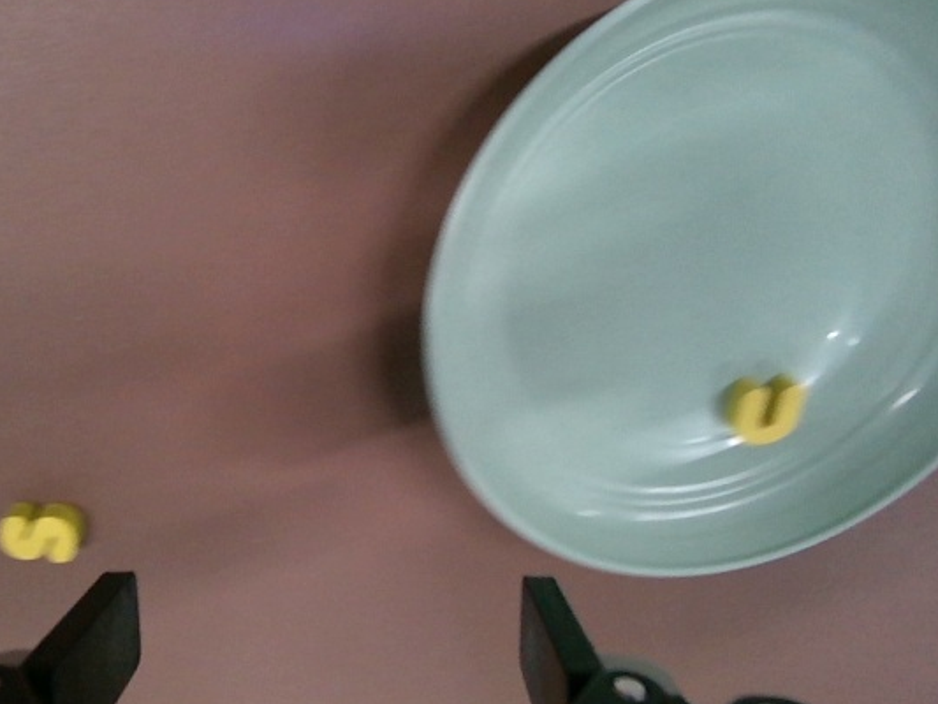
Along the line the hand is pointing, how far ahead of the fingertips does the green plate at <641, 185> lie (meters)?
around 0.054 m
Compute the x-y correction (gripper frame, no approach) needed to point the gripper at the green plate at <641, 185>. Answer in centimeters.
right: 9.1 cm, then up: 10.3 cm
